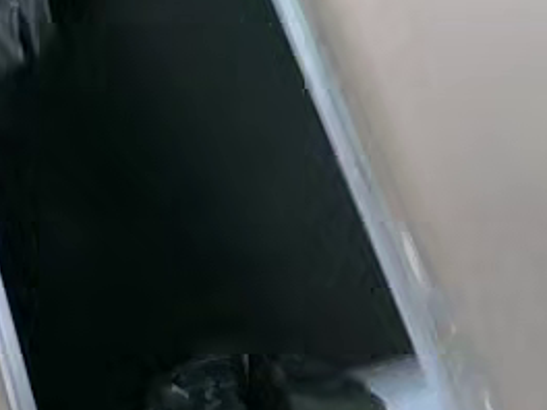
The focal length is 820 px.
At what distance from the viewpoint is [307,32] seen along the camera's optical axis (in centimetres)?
13.2

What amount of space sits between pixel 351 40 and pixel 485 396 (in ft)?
0.19

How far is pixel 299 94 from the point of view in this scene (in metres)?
0.13

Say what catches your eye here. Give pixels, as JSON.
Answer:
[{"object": "clear plastic phone case", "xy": [446, 379]}]

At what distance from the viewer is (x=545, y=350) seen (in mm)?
115

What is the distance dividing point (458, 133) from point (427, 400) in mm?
41

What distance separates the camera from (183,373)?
0.296 feet

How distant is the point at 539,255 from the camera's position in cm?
12.0

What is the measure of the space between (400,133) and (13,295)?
0.203 feet

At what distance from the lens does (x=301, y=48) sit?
0.430 feet

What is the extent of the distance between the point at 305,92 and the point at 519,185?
0.111 ft

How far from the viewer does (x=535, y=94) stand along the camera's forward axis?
0.13 m

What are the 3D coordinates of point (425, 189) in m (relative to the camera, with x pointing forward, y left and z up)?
(0.124, -0.022, 0.002)

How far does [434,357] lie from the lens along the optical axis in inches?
4.49

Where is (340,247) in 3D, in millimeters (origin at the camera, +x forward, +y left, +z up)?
(119, -9, -6)
